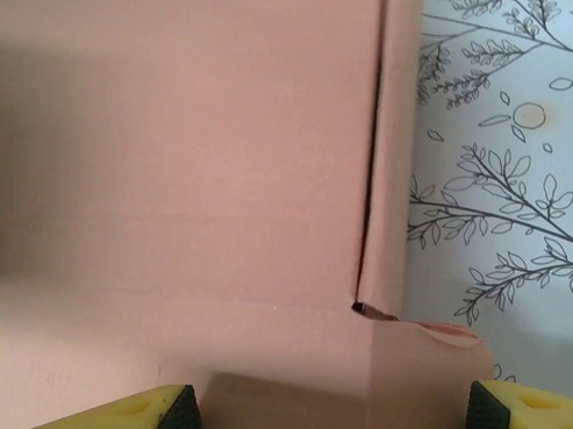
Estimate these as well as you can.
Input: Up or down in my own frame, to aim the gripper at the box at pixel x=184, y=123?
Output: up
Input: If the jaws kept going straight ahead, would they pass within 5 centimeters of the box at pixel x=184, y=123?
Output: no
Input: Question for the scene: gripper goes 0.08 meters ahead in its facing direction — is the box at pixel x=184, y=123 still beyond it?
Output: no
